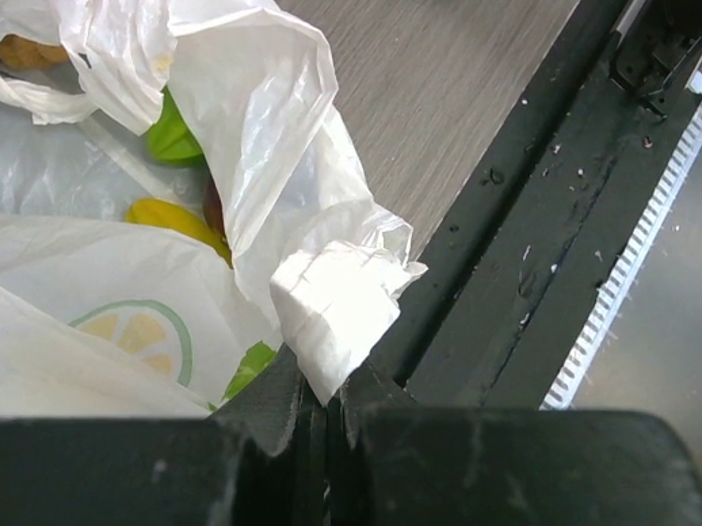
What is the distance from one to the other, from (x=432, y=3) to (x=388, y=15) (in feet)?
0.136

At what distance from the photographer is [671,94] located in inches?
18.85

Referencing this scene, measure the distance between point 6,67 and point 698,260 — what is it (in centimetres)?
55.7

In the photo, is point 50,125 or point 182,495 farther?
point 50,125

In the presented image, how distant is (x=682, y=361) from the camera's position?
46.1 centimetres

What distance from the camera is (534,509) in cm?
3.1

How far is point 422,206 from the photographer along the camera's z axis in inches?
15.69

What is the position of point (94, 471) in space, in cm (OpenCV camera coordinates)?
(-1.5, 1.3, 3.1)

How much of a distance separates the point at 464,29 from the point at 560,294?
225 mm

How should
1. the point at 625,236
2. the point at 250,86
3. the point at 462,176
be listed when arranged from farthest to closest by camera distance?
the point at 625,236 → the point at 462,176 → the point at 250,86

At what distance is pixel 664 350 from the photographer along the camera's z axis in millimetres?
457

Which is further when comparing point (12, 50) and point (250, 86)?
point (12, 50)

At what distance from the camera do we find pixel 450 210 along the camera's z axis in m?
0.423

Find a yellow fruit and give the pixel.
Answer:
[174,221]

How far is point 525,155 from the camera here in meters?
0.452

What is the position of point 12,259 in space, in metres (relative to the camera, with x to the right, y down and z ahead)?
(-0.138, -0.001, 0.212)

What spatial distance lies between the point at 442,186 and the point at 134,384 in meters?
0.282

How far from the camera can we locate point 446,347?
39.6cm

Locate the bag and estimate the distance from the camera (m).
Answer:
(335, 293), 0.095 m
